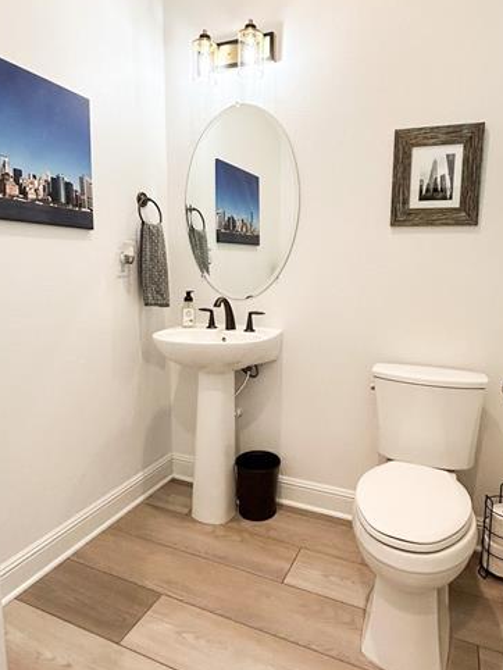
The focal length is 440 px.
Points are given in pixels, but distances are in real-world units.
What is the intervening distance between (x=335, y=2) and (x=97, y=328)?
171 cm

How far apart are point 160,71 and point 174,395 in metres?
1.66

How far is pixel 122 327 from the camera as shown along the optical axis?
209cm

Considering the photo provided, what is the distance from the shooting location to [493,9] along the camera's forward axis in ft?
5.05

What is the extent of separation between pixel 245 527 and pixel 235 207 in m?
1.51

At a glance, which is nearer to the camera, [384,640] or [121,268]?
[384,640]

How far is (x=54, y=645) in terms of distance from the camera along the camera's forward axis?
1461 millimetres

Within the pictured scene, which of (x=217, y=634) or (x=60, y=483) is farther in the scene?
(x=60, y=483)

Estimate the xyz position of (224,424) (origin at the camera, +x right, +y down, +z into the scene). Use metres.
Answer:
(-0.12, 0.41, 2.05)

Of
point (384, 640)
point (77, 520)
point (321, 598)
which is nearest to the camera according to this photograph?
point (384, 640)

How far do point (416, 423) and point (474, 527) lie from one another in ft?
1.53

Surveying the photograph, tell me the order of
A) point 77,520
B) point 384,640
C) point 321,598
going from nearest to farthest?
point 384,640, point 321,598, point 77,520

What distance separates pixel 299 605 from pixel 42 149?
6.12 ft

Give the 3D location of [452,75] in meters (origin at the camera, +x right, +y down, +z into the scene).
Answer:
(0.78, -1.01, 1.63)

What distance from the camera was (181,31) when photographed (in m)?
2.10

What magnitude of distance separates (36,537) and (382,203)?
190 centimetres

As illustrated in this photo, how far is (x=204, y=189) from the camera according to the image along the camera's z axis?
220 cm

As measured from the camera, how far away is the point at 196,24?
206 cm

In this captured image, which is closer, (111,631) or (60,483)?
(111,631)

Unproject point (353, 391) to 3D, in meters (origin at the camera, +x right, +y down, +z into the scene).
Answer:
(0.47, 0.25, 2.00)

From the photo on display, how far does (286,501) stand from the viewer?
2.23 metres

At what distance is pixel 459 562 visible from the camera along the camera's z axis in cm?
123

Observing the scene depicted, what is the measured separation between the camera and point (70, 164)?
172 cm
